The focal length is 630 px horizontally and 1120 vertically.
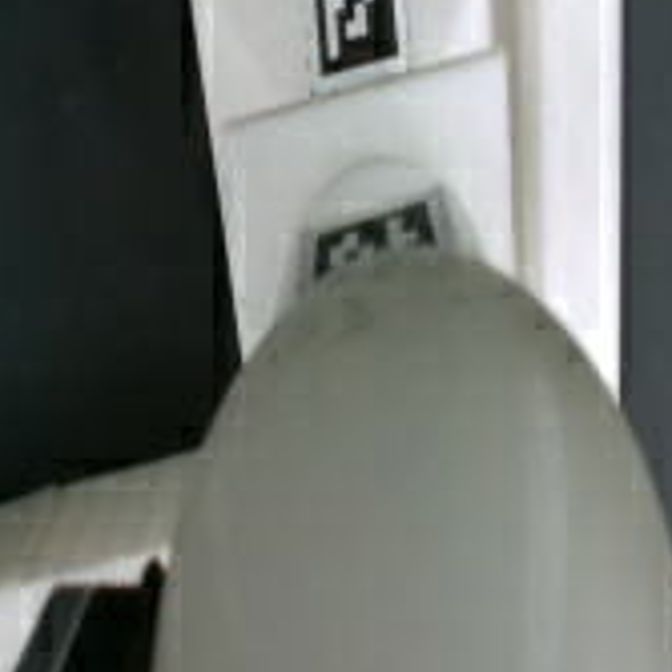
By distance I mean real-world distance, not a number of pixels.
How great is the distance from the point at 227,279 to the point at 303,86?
0.052 meters

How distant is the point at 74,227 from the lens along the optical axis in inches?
7.68

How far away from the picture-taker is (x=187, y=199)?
0.193 meters

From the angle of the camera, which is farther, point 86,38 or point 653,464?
point 653,464

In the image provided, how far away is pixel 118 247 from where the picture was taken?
196 millimetres

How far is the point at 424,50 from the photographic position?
0.541ft

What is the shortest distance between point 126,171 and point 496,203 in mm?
114

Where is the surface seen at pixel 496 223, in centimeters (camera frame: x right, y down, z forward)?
(3.3, -1.3, 12.9)

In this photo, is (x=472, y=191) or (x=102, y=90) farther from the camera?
(x=102, y=90)

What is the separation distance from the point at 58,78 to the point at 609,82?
0.492 feet

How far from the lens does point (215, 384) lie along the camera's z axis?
0.207 m

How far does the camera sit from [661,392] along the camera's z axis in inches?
8.17

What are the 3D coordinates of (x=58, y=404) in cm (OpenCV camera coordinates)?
(-8.7, 1.2, 20.8)

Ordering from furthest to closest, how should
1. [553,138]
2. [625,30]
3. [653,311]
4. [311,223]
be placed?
1. [653,311]
2. [625,30]
3. [553,138]
4. [311,223]

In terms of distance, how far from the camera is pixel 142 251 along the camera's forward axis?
0.196m

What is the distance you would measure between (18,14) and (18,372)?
0.205ft

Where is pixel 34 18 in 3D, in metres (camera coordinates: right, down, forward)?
(-0.083, -0.050, 0.181)

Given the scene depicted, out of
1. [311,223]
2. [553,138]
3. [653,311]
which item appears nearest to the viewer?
[311,223]

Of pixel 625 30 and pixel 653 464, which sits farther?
pixel 653 464

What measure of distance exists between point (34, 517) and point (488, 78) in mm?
164

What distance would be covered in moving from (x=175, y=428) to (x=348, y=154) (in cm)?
10.7

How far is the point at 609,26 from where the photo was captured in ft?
0.494

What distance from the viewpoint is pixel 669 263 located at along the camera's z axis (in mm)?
197
